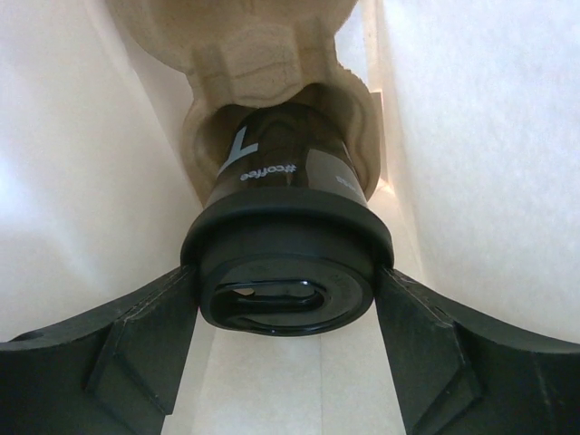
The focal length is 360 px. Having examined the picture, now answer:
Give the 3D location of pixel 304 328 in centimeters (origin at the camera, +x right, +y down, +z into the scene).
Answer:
(0.7, 4.5, 14.4)

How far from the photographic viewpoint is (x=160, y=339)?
9.5cm

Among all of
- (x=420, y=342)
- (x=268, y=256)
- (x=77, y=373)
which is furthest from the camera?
(x=268, y=256)

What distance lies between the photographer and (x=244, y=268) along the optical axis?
0.116 metres

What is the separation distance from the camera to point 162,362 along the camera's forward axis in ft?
0.318

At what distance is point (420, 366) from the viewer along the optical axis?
0.088 meters

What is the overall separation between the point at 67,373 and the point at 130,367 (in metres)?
0.020

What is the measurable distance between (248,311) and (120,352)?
0.061 m

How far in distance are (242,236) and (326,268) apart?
0.096 ft

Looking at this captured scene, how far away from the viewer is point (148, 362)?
0.291 ft

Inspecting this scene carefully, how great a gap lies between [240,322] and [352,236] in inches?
2.20

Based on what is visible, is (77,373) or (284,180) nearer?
(77,373)

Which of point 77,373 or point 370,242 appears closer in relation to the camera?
point 77,373

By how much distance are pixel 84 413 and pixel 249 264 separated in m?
0.058

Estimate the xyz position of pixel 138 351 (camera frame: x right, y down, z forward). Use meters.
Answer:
(-0.035, 0.032, 0.084)

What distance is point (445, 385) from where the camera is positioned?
75mm

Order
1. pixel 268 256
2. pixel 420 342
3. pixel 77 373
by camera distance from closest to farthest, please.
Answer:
pixel 77 373 → pixel 420 342 → pixel 268 256

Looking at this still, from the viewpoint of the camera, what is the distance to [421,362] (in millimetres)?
87

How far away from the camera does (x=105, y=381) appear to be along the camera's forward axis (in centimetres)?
7.3

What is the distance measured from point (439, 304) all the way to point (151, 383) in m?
0.078

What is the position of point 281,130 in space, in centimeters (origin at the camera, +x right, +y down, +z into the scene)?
(-0.3, -3.6, 14.9)

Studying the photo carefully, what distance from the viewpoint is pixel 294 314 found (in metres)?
0.134

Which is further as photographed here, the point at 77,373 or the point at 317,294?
the point at 317,294
